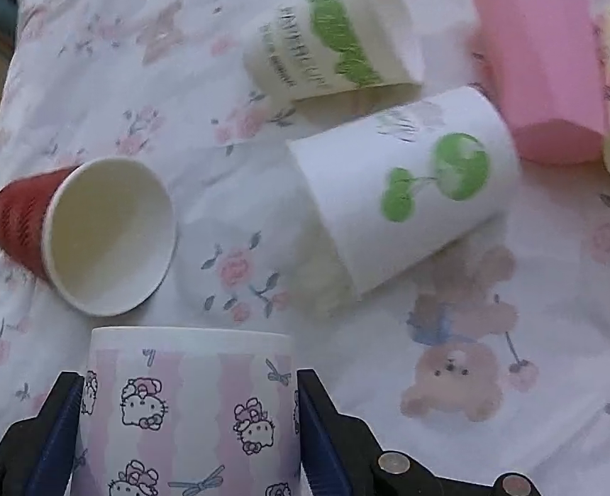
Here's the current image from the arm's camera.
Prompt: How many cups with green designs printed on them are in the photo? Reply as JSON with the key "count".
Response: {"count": 2}

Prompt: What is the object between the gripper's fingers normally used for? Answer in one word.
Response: Drinking

Prompt: Distance from camera: which is greater, point (519, 86) or point (134, 415)?
Response: point (519, 86)

Prompt: What's the distance from my viewpoint to point (242, 213) in mm?
Response: around 242 mm

Prompt: So how far away from us is the green-print cup at (333, 32) in this picture in mm?
Response: around 183 mm

Prompt: So how far away from us is point (403, 469) in this picture in mm?
Response: around 78 mm

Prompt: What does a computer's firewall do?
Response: Filters network traffic

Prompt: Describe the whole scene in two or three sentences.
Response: Several cups are scattered on a pale cloth printed with pink flowers and teddy bears, some of them lying on their sides. At the bottom, a dark gripper holds a pink and white cup decorated with cartoon cats and bows. A pink object stands out in the top right corner.

